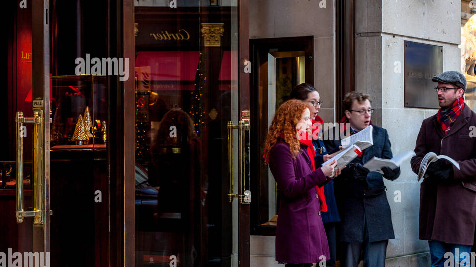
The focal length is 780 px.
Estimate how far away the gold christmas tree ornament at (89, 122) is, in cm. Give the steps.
Edge pixels: (86, 106), (93, 137)
Real span ~ 29.6 cm
Apparent span = sqrt((93 - 86)**2 + (137 - 106)**2) = 32 px
Depth = focal length * real span / apparent span = 780 * 29.6 / 32 = 721.5 cm
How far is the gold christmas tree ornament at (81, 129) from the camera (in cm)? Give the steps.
Edge pixels: (82, 114), (74, 141)
Real span ~ 26.4 cm
Apparent span = sqrt((82 - 74)**2 + (141 - 114)**2) = 28 px
Depth = focal length * real span / apparent span = 780 * 26.4 / 28 = 735.4 cm
